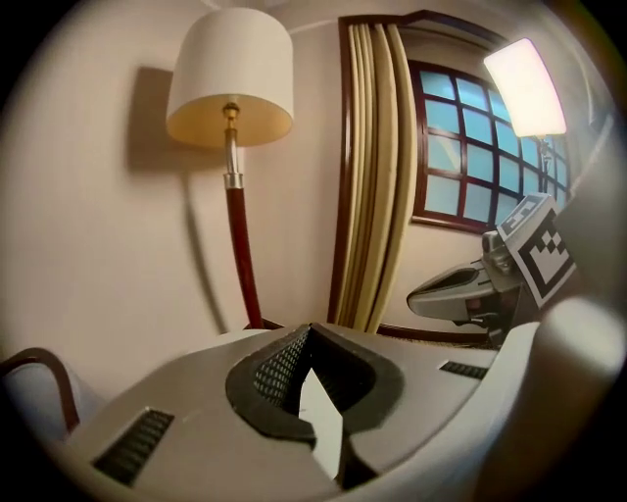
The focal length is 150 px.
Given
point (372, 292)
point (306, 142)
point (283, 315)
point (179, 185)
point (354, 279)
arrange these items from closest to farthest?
point (179, 185)
point (306, 142)
point (372, 292)
point (354, 279)
point (283, 315)

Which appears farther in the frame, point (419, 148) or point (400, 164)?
point (419, 148)

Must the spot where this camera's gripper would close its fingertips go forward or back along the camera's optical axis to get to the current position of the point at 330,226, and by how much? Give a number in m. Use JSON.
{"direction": "forward", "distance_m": 0.599}

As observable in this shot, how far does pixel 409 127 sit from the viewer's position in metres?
0.459

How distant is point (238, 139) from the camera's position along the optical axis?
505mm

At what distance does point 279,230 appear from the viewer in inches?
32.29

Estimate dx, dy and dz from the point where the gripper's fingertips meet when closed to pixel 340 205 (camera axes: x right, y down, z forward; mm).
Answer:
(126, -246, 534)

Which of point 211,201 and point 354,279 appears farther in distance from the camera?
point 354,279

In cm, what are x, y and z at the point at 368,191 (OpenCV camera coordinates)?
(27.6, -26.7, 65.0)

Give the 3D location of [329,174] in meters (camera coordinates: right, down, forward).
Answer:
(0.088, -0.341, 0.638)

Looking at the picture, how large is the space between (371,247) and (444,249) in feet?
1.858

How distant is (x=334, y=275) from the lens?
75.4 cm

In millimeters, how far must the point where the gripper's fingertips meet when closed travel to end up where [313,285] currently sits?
751

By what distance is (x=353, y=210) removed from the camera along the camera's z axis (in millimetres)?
669

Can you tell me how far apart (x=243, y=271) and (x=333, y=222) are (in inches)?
17.88

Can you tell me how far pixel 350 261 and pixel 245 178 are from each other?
2.546ft

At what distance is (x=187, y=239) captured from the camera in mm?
554

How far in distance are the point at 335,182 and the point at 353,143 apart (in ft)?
0.658

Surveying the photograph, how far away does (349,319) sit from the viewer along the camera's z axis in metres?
0.892

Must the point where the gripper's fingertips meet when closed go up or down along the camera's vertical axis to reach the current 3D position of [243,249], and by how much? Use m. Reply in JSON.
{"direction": "up", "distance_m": 0.048}

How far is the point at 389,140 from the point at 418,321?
123.4cm

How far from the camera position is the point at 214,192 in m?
0.645

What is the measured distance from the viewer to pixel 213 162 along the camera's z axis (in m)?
0.591

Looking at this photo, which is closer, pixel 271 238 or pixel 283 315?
pixel 271 238

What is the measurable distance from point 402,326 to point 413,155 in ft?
3.880

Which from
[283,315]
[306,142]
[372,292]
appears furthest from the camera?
[283,315]

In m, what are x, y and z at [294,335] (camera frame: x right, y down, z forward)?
(-0.011, 0.057, 0.088)
